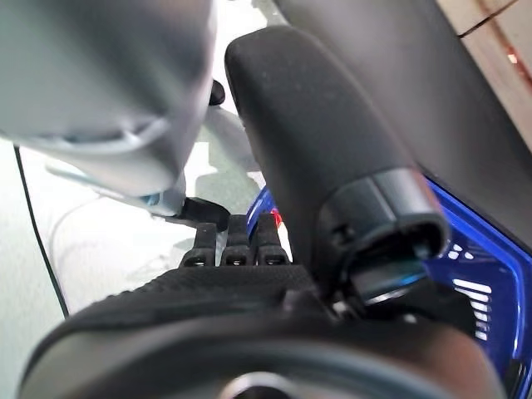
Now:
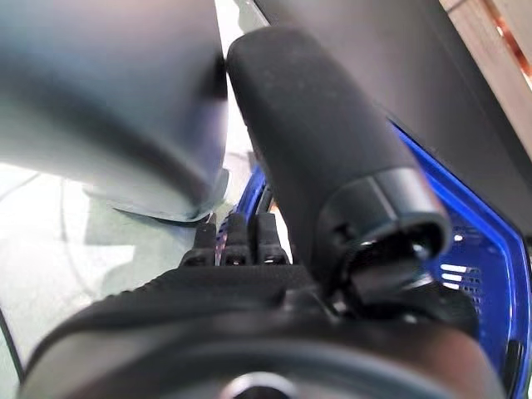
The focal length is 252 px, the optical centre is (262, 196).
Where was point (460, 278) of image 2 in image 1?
[471, 295]
